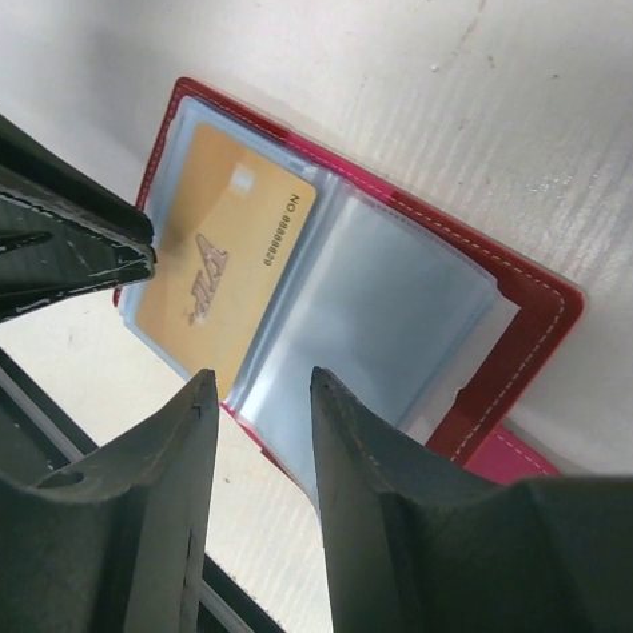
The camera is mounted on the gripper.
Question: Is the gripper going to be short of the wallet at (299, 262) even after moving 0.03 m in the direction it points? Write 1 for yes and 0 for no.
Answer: 1

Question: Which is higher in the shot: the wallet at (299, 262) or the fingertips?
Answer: the wallet at (299, 262)

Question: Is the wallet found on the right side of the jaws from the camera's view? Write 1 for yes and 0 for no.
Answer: 1

